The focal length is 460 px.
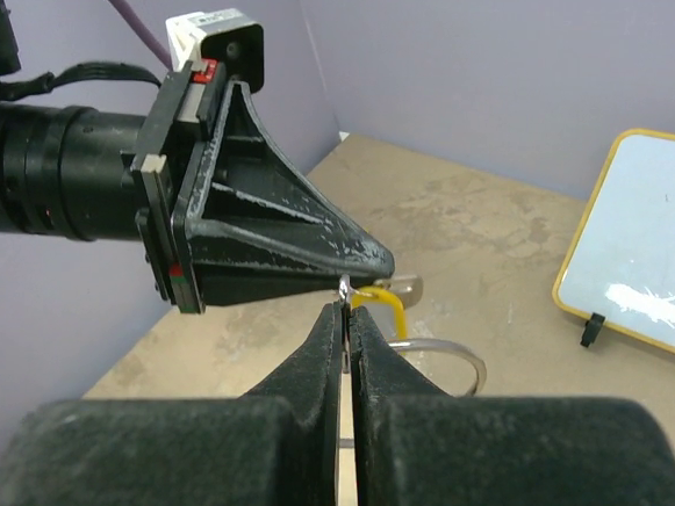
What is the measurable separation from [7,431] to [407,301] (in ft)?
2.19

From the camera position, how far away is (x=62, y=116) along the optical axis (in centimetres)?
18.8

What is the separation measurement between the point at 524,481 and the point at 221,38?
251 mm

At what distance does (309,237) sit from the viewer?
18.6 centimetres

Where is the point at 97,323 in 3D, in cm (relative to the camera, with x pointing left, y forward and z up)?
(34.1, 64.8, -10.0)

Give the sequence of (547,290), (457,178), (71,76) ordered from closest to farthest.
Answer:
(71,76)
(547,290)
(457,178)

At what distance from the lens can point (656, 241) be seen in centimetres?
46.4

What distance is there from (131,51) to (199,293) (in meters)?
0.50

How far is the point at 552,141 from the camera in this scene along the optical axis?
602 millimetres

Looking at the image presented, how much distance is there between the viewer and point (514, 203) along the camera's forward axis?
65.5cm

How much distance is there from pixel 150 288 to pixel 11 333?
18.2 cm

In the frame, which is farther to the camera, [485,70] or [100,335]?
[100,335]

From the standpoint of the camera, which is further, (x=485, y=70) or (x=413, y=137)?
(x=413, y=137)

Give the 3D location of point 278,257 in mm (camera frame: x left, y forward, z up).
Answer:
(22, 174, -2)

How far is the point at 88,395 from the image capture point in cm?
63.7

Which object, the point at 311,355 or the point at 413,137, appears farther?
the point at 413,137

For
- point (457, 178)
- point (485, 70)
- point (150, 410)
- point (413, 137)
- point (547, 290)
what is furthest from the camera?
point (413, 137)

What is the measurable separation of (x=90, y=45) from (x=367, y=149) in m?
0.45

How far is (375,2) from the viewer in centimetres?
63.6

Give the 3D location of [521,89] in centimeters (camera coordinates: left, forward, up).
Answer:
(-23.5, 58.1, 20.9)

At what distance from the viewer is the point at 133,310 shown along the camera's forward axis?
68.3 centimetres

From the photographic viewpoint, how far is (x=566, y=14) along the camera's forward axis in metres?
0.48

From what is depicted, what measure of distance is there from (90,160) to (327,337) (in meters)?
0.13
